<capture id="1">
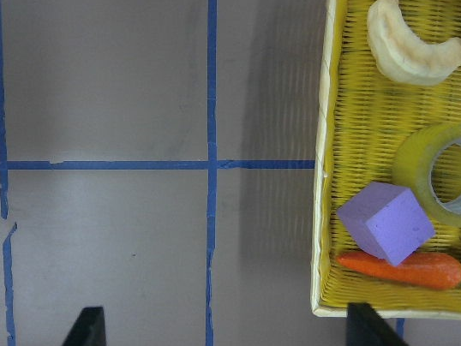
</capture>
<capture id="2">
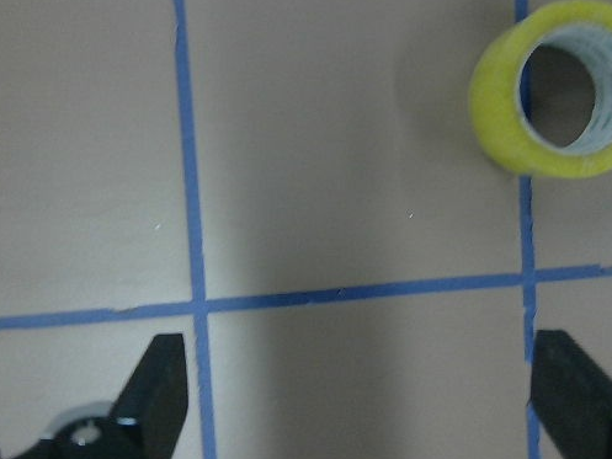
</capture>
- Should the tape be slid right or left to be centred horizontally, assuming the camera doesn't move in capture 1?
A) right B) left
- B
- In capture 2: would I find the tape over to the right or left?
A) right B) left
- A
